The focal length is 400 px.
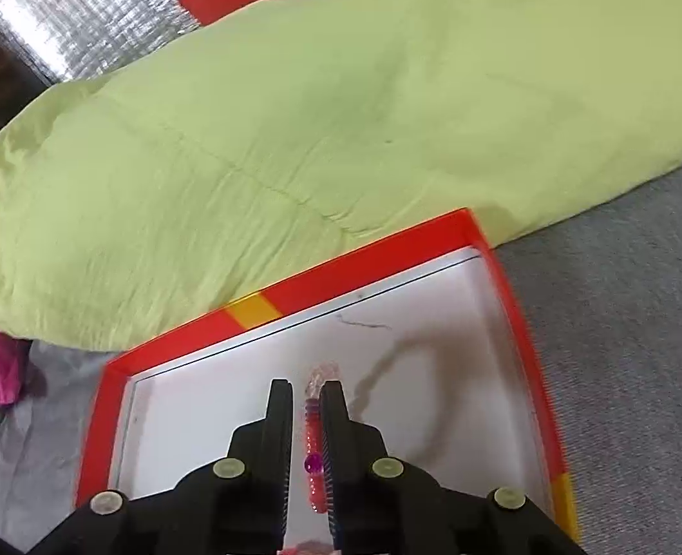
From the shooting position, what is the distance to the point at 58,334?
0.835 feet

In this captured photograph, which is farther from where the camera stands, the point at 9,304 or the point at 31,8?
the point at 31,8

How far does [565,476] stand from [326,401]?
7.3 cm

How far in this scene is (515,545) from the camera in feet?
0.182

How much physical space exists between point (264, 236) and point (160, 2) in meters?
0.683

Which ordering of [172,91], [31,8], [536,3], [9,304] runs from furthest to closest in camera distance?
[31,8] → [9,304] → [172,91] → [536,3]

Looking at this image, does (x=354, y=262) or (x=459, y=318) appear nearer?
(x=459, y=318)

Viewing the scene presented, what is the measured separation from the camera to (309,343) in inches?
7.88

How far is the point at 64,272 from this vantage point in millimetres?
224

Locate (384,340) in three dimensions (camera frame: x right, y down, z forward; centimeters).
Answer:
(2.0, 2.8, 17.9)

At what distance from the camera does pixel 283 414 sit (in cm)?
10.1

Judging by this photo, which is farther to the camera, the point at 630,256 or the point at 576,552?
the point at 630,256

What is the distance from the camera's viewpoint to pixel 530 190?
0.539ft

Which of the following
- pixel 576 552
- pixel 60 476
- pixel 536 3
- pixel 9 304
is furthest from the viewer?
pixel 60 476

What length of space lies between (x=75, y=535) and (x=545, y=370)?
0.159 metres

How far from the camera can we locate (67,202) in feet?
0.675

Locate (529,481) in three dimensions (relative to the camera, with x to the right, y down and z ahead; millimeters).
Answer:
(67, 69, 113)

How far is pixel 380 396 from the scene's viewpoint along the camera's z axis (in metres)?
0.164

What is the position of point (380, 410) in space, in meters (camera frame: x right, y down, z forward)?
(0.017, 0.056, 0.160)

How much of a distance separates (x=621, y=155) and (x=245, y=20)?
218 mm

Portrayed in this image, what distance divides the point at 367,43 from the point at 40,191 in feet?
0.766

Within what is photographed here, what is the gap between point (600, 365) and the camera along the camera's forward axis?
128 millimetres

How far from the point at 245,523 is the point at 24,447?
0.484m
